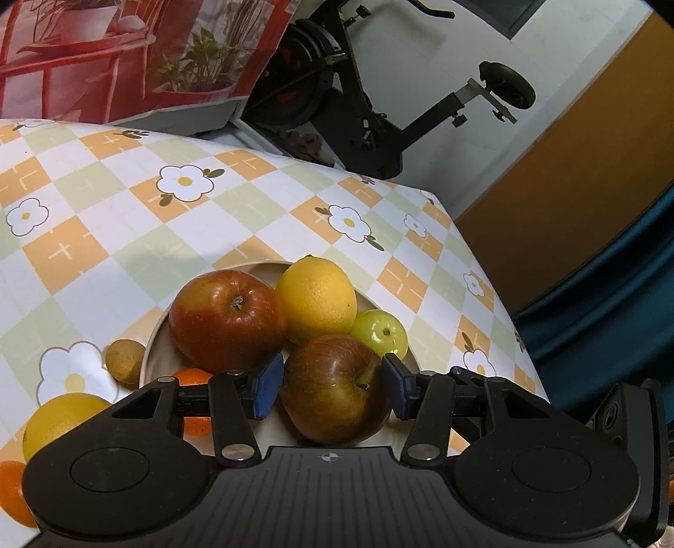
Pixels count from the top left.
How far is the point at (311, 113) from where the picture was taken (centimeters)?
about 107.8 centimeters
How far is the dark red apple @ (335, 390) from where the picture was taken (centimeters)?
about 13.6 centimeters
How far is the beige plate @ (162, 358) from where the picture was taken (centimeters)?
about 15.3 centimeters
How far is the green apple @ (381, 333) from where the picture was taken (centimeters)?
about 21.0 centimeters
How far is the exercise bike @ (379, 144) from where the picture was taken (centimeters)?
about 102.5 centimeters
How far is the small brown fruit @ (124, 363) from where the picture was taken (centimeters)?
about 13.9 centimeters
